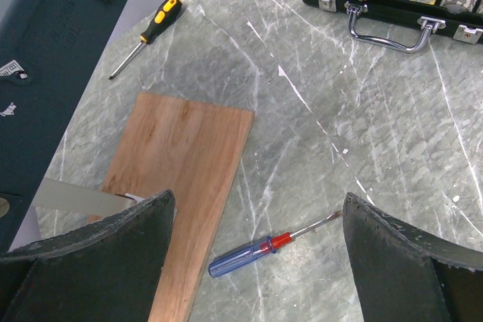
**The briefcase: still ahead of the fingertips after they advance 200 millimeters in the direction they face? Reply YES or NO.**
YES

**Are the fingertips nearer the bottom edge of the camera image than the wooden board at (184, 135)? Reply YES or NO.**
YES.

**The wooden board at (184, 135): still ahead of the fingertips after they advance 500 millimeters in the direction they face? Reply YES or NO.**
NO

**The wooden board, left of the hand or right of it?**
The answer is left.

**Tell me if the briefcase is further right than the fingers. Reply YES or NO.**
YES

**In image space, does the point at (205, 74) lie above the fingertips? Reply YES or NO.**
YES.

